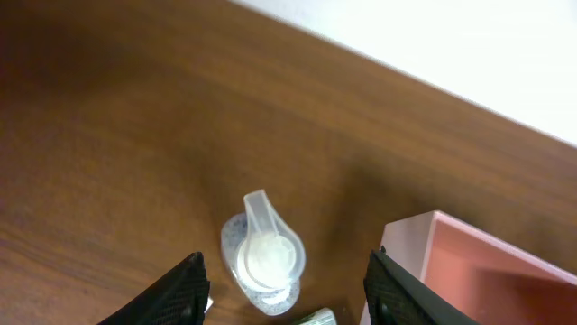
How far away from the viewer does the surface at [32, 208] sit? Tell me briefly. The range from the camera to the surface at [32, 208] is 294 millimeters.
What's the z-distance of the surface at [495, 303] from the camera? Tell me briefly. From the viewpoint of this photo, the surface at [495, 303] is 362 millimeters away.
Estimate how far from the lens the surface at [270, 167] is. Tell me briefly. Measured from the camera, the surface at [270, 167] is 363 millimeters away.
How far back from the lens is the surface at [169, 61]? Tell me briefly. Looking through the camera, the surface at [169, 61] is about 388 millimeters away.
